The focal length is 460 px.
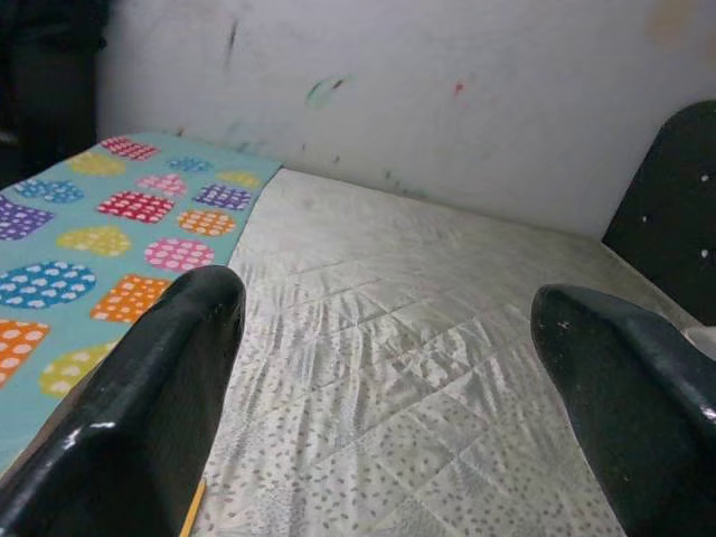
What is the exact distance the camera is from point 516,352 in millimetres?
888

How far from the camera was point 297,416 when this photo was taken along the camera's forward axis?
2.020ft

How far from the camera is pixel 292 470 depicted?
0.543 m

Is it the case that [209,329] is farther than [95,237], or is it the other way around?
[95,237]

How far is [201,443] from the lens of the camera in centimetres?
8.0

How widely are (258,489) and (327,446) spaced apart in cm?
10.4

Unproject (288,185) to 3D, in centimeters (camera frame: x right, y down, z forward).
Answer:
(-22.3, -25.8, 140.6)

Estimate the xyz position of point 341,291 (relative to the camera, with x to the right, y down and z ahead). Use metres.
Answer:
(-0.037, 0.047, 0.930)

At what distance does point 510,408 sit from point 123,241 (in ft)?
2.577

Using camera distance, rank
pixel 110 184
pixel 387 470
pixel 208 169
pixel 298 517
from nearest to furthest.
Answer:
pixel 298 517 < pixel 387 470 < pixel 110 184 < pixel 208 169

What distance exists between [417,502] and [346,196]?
1.047 m

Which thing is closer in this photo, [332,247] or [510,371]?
[510,371]

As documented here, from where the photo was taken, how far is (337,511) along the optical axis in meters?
0.509

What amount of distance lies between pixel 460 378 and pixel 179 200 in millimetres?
782

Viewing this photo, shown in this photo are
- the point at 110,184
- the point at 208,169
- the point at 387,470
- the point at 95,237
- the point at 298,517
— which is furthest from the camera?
the point at 208,169

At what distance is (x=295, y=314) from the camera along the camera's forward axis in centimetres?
81.9

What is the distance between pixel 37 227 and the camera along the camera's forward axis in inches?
34.03

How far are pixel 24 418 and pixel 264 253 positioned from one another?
54.6cm

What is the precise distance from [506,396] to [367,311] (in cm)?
29.4

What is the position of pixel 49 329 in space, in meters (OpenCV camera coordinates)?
(-0.446, 0.088, 0.650)

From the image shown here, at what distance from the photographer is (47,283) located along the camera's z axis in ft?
2.420

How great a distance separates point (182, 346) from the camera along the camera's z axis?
0.226 feet
